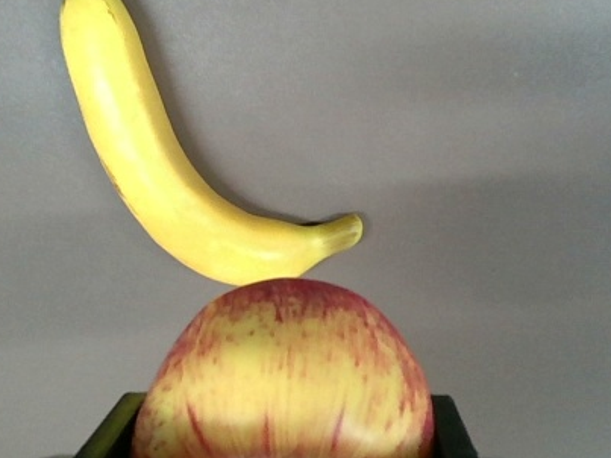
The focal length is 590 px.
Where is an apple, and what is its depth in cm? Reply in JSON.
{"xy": [282, 446], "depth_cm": 11.8}
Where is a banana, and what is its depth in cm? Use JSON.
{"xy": [229, 244], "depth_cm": 29.7}
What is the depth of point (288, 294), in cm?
14.0
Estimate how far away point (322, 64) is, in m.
0.308
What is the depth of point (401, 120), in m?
0.315
